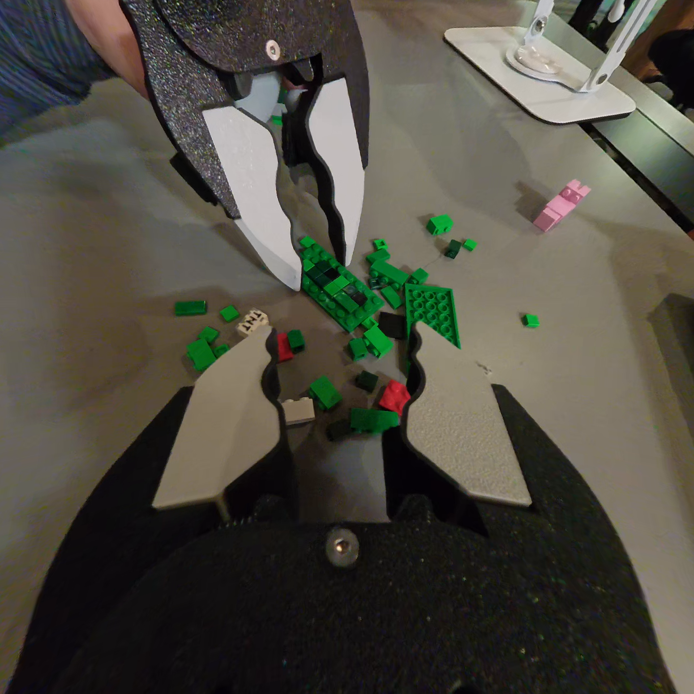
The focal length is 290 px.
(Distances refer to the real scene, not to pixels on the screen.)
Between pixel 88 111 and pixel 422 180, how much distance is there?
0.928 ft

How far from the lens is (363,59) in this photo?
0.138 m

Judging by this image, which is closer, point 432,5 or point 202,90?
point 202,90

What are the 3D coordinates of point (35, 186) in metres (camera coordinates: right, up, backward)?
(-0.212, 0.109, -0.198)

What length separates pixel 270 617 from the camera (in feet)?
0.138

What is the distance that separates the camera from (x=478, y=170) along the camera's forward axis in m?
0.267

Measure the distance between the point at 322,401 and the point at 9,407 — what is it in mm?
148

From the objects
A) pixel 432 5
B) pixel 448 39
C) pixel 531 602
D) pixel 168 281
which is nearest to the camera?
pixel 531 602

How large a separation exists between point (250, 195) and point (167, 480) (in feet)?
0.402

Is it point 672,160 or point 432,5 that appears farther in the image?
point 432,5

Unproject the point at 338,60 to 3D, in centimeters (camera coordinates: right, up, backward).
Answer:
(-0.4, 13.0, -13.2)

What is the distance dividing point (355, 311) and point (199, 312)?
0.091m

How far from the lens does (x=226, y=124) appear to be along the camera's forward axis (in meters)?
0.119

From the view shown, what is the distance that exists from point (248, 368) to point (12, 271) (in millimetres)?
183

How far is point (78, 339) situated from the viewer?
0.156 m

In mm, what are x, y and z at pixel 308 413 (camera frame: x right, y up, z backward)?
(-19, -33, -145)

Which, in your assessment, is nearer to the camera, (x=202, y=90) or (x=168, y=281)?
(x=202, y=90)

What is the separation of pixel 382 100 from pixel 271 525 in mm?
383

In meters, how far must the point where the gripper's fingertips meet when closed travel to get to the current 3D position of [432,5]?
0.602

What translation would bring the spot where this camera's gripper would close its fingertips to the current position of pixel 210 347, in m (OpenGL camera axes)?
(-0.072, -0.010, -0.012)

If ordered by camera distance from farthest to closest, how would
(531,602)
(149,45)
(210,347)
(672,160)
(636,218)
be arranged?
(672,160), (636,218), (210,347), (149,45), (531,602)

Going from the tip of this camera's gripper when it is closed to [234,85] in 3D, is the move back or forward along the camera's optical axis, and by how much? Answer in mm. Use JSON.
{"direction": "back", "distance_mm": 27}

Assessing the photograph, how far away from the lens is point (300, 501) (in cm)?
13.5

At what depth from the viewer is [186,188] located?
21.4cm

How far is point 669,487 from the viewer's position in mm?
157

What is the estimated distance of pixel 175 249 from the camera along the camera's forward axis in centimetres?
18.9

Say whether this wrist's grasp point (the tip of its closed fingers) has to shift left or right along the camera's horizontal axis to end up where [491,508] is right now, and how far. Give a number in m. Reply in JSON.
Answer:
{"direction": "right", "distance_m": 0.031}
